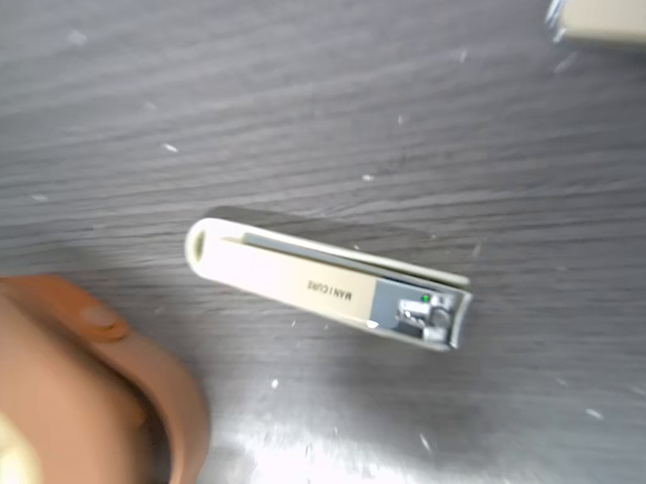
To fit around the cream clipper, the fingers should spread 0.021 m.
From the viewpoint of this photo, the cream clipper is 0.119 m away.
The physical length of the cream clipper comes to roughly 0.093 m.
